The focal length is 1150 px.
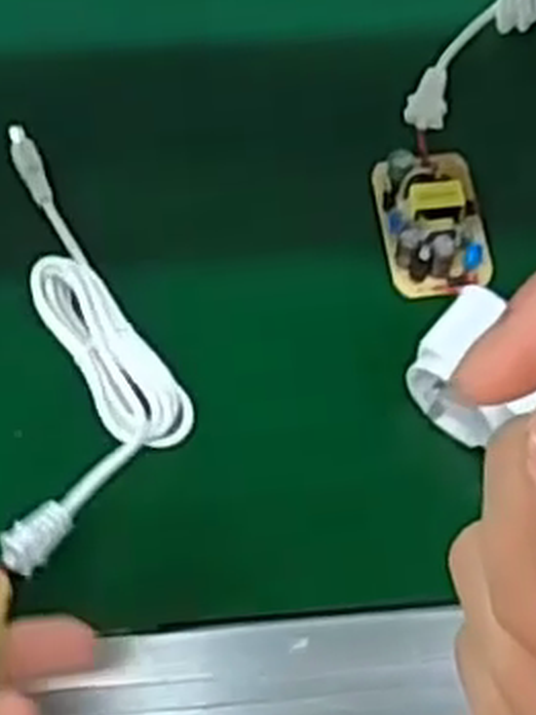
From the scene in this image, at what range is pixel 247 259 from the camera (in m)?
0.543

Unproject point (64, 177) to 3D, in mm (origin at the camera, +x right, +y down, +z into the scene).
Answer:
(-95, -83, 544)

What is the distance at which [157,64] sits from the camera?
1.823 feet

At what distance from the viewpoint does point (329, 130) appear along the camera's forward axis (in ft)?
1.810

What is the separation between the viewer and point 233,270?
1.758ft

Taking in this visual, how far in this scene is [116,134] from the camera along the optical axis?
553 mm

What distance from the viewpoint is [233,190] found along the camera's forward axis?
1.818 feet

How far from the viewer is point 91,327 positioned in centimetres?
40.5

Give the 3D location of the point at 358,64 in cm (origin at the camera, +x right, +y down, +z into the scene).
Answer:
(4.3, -13.7, 55.1)

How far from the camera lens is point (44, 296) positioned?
41.0 centimetres

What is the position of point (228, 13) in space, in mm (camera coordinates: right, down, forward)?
(-18, -162, 556)

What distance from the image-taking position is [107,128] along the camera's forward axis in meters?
0.553
